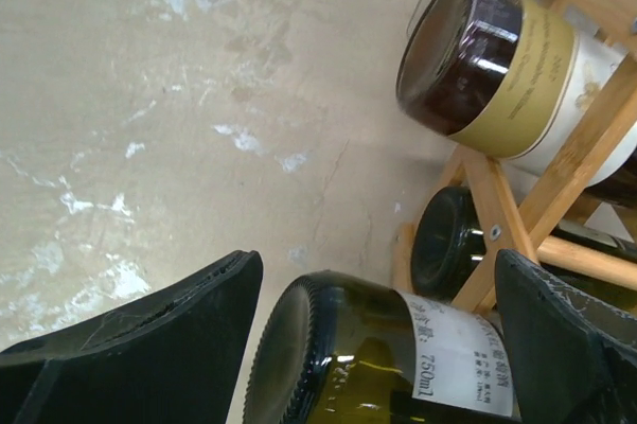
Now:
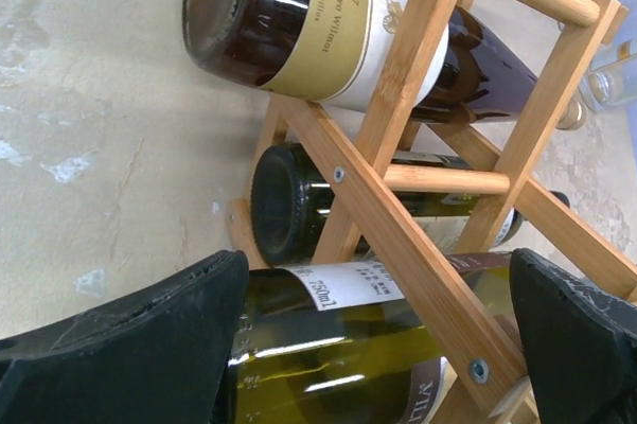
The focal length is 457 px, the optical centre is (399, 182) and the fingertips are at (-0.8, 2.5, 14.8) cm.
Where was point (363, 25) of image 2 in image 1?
[553, 100]
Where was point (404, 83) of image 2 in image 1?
[580, 163]
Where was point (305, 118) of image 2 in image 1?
[481, 170]
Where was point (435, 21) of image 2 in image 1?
[627, 111]
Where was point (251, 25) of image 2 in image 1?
[451, 84]
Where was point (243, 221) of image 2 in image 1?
[406, 244]
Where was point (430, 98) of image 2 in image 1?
[614, 180]
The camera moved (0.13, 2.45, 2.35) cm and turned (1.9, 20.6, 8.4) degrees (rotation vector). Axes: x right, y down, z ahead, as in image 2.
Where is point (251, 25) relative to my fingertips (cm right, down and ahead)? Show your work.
In image 1: (451, 84)
Lens distortion: small
With the camera's turn undone = (451, 84) rotated by (-1.9, -20.6, -8.4) degrees = (271, 103)
Shift in y = 103 - 25 = 78 px
Pixels from centre = 103 - 182 = -79 px
Depth = (focal length * move down - pixels from centre * move ahead) / shift = (457 * 2.45 - (-79) * 2.35) / 78 = (1119.65 - (-185.65)) / 78 = 1305.3 / 78 = 16.7 cm
Right of the camera = (x - centre x) * depth / focal length = (251 - 399) * 16.7 / 457 = -5.4 cm
Down from the camera = (y - centre y) * depth / focal length = (25 - 182) * 16.7 / 457 = -5.7 cm
From the fingertips = (right, down, depth) - fingertips = (-5.4, -5.7, 16.7) - (-0.8, 2.5, 14.8) = (-4.6, -8.2, 1.9) cm
Between the fingers? no
